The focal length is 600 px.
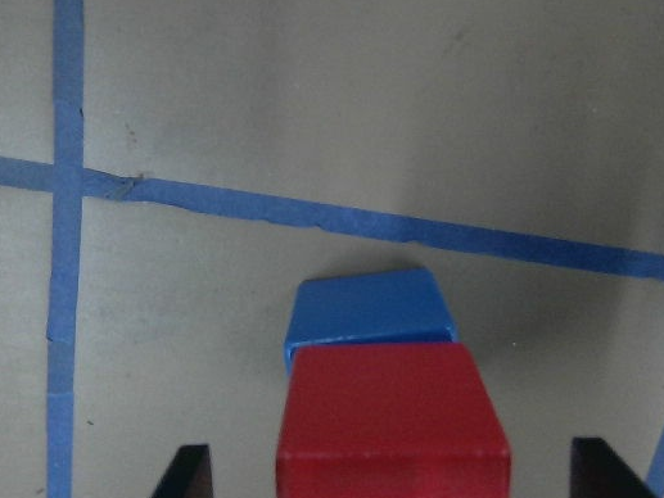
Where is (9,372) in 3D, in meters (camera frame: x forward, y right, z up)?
(0.228, -0.122, -0.047)

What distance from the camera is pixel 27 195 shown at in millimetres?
207

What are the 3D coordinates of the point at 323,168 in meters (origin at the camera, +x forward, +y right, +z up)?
(0.202, -0.003, 0.027)

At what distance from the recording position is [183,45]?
191mm

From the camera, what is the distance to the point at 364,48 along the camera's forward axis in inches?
7.48

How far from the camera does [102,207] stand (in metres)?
0.208

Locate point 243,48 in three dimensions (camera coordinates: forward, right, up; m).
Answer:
(0.191, -0.028, 0.065)

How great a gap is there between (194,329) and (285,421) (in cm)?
9.8

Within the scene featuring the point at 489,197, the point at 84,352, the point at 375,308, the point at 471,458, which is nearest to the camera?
the point at 471,458

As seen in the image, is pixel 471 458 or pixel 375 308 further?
pixel 375 308

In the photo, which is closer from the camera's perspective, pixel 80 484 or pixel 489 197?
pixel 489 197

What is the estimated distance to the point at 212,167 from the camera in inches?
7.99

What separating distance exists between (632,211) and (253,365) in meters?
0.147

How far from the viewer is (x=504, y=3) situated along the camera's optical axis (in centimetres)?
18.5

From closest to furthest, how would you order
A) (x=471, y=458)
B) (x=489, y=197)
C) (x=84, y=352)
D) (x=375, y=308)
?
(x=471, y=458)
(x=375, y=308)
(x=489, y=197)
(x=84, y=352)

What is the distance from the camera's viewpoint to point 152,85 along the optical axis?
0.640 ft

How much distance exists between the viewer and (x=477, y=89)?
0.193 metres

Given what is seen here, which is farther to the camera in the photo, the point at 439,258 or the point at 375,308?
the point at 439,258

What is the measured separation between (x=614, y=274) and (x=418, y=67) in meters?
0.102

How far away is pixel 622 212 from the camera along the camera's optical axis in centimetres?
20.5

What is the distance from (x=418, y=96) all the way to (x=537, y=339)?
0.327 ft

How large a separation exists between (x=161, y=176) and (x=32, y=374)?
3.71 inches

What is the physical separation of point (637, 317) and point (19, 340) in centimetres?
22.9
